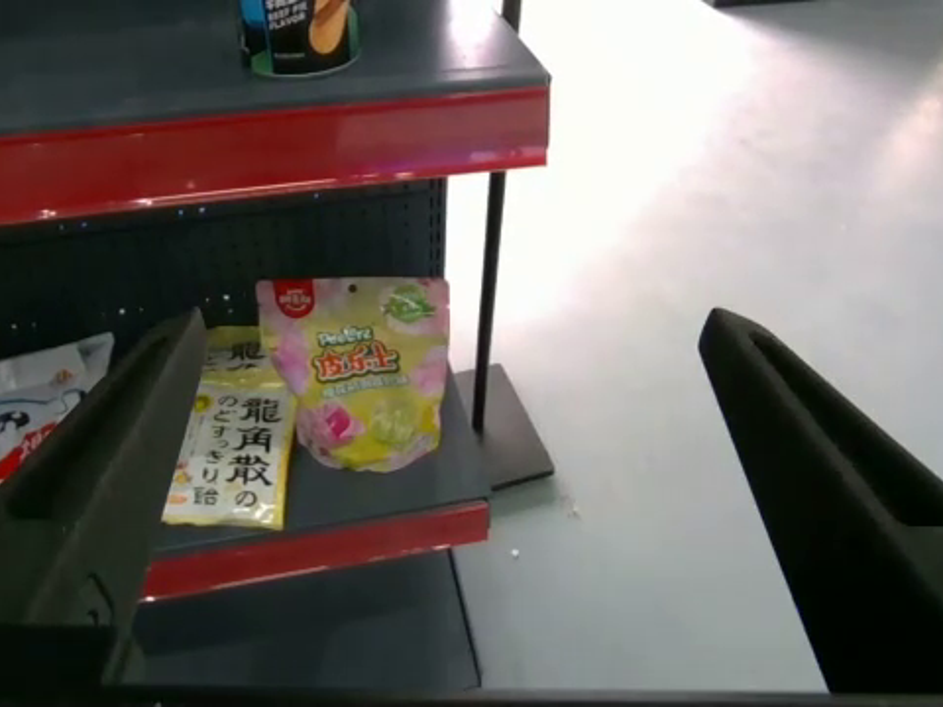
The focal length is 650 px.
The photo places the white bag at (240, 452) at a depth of 65.5 centimeters.
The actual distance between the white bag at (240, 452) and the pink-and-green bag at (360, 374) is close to 15.9 centimeters.
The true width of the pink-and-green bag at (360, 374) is 15.8 centimeters.
